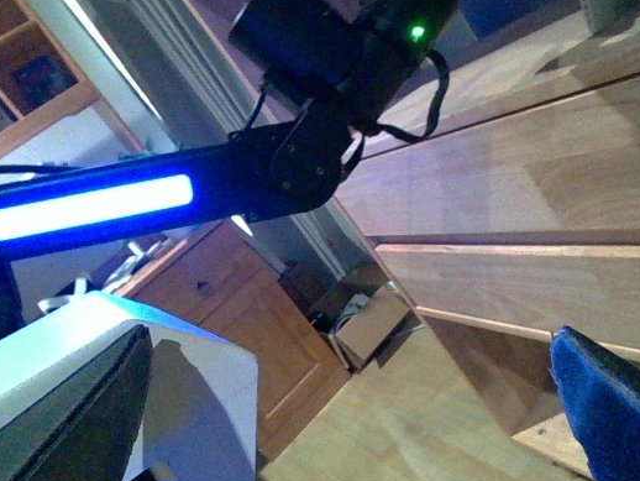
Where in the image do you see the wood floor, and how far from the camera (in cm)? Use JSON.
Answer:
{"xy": [407, 428], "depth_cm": 142.1}

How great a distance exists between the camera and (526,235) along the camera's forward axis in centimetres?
54.6

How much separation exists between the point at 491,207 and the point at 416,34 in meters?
0.268

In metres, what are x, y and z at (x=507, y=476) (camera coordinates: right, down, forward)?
(0.405, 0.511, 1.073)

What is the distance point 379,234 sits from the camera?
80.9 cm

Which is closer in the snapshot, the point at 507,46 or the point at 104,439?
the point at 104,439

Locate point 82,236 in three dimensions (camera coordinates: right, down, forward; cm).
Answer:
(-15.3, -0.2, 31.1)

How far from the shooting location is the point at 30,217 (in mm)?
302

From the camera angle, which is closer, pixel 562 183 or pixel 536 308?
pixel 562 183

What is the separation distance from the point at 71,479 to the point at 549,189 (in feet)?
1.559

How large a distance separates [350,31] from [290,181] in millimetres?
105

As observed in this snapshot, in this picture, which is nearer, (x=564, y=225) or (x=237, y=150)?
(x=237, y=150)

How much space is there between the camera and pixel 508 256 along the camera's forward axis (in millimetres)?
585

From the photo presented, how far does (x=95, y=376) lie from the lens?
0.081 metres

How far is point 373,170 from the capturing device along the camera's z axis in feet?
2.218

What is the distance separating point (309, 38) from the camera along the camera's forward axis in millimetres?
310

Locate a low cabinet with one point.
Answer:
(235, 304)

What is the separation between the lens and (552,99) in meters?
0.400

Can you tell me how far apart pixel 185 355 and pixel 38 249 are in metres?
0.249
